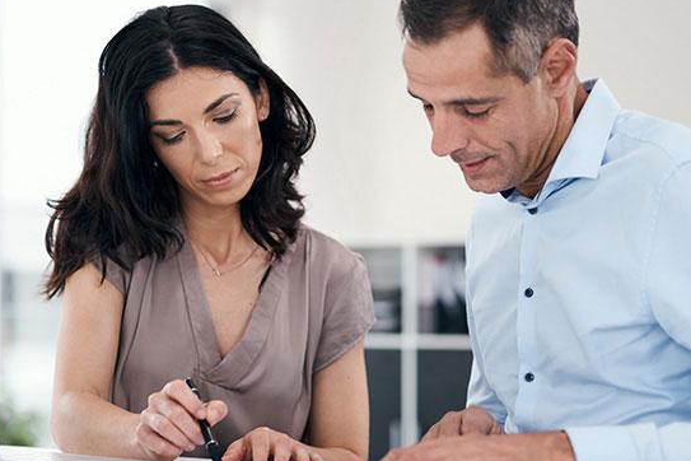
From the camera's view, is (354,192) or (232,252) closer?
(232,252)

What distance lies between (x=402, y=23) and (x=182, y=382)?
0.62 meters

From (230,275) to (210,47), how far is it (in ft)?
1.41

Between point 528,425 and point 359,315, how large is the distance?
1.79ft

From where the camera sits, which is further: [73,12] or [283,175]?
[73,12]

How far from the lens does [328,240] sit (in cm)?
250

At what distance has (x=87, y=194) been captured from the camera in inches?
94.1

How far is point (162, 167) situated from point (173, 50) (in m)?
0.26

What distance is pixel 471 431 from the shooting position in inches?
74.7

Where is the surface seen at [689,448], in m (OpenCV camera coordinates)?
(0.41, 0.26, 1.51)

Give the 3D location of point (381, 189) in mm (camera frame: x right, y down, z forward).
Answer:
(183, -213, 6557)

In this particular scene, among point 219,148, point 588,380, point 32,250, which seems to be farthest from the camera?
point 32,250

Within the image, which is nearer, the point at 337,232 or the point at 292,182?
the point at 292,182

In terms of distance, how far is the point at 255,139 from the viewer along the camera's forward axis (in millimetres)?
2329

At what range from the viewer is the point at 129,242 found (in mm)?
2325

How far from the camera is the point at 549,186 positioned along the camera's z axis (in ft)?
6.34

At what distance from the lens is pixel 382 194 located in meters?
6.56

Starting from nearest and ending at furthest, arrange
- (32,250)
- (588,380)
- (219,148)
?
(588,380) → (219,148) → (32,250)

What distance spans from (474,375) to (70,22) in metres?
4.01

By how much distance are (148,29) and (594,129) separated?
863mm

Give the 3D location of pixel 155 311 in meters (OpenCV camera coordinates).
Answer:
(-0.35, 0.15, 2.33)

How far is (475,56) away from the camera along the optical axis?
180 centimetres

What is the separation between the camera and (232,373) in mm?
2296
